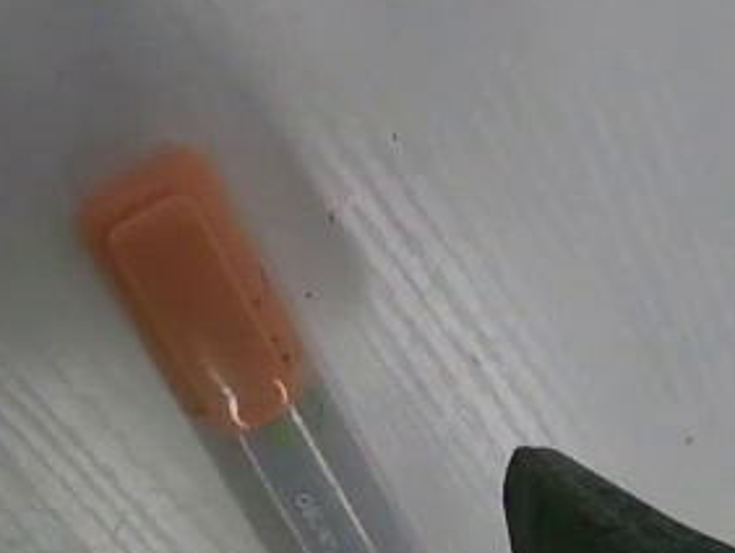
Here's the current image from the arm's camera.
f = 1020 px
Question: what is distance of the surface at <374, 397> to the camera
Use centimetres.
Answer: 18.7 centimetres

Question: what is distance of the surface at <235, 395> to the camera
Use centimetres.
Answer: 16.2 centimetres

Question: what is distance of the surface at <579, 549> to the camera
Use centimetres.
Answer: 11.8 centimetres

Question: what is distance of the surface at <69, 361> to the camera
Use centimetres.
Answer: 16.9 centimetres

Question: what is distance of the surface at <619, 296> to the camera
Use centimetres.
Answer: 19.5 centimetres

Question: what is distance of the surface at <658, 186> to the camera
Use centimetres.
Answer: 19.0 centimetres

